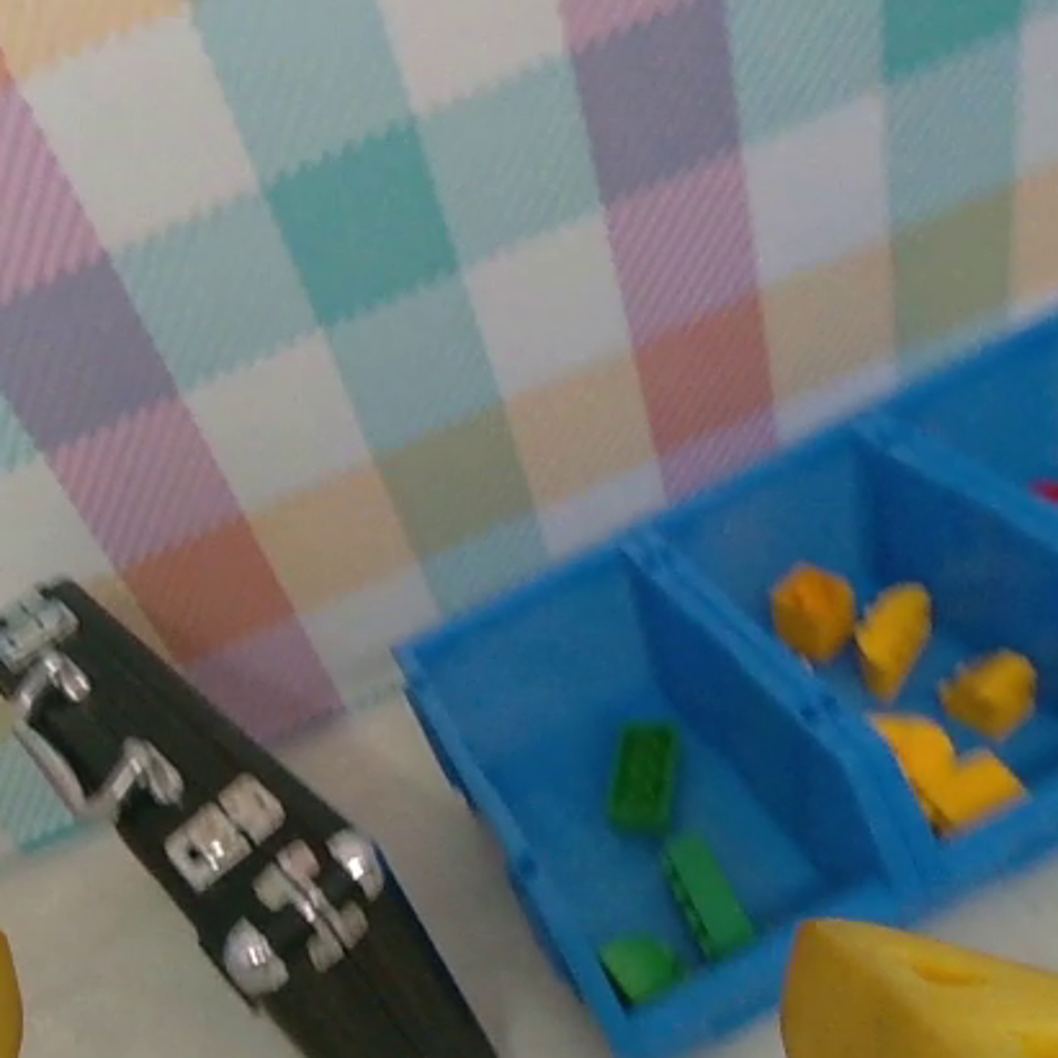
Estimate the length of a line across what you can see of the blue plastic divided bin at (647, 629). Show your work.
True span ≈ 24.8 cm
Edge pixels: (777, 459), (998, 872)
Span in the image = √((998 − 777)² + (872 − 459)²) = 468 px
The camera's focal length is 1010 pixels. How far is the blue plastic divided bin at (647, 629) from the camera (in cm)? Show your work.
Depth = focal length × true span ÷ span in the image = 1010 × 24.8 ÷ 468 = 53.5 cm
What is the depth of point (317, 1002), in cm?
34.9
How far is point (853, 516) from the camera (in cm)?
60.8
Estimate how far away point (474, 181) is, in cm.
55.0
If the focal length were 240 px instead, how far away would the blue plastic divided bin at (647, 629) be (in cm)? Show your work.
Depth = focal length × true span ÷ span in the image = 240 × 24.8 ÷ 468 = 12.7 cm
